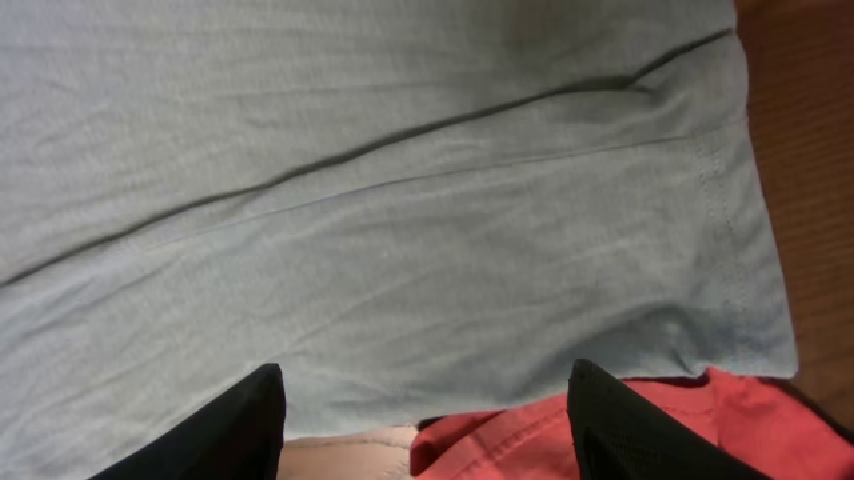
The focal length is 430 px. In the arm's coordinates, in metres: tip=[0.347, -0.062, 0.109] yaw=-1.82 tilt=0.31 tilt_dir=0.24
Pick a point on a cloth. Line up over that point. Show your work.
Cloth: at (407, 198)
Going straight down, the gripper lands at: (461, 272)
Offset right in the image ≈ -0.027 m
Offset up in the image ≈ 0.037 m
Image right, in the arm's axes = (cos(yaw), sin(yaw)) = (cos(-1.82), sin(-1.82)) = (-0.247, -0.969)
Image up, in the arm's axes = (-sin(yaw), cos(yaw)) = (0.969, -0.247)
Move = offset right * image right + offset up * image up = -0.027 * (-0.247, -0.969) + 0.037 * (0.969, -0.247) = (0.043, 0.017) m
New position = tip + move = (0.347, -0.062) + (0.043, 0.017) = (0.390, -0.045) m
Distance to move = sqrt(0.043^2 + 0.017^2) = 0.046 m
Lined up before moving (within 0.02 m)? 0.046 >= 0.02, so no
